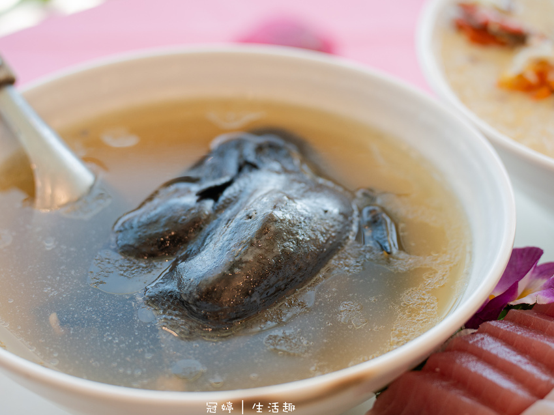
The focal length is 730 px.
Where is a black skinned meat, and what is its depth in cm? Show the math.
Pixel: (244, 229)
Edge pixels: (120, 251), (377, 205)
Apparent span = sqrt((377 - 120)^2 + (251 - 205)^2) = 261 px
Actual span ≈ 10.7 cm
Depth = focal length * actual span / apparent span = 730 * 10.7 / 261 = 29.9 cm
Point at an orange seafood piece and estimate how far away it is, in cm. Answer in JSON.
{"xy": [541, 68], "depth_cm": 41.7}
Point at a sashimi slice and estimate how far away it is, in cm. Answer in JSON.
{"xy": [508, 361], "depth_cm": 27.0}
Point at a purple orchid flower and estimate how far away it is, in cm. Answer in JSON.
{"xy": [528, 284], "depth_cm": 31.8}
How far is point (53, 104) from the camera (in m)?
0.365
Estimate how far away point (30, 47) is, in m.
0.545
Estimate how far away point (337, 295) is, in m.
0.290
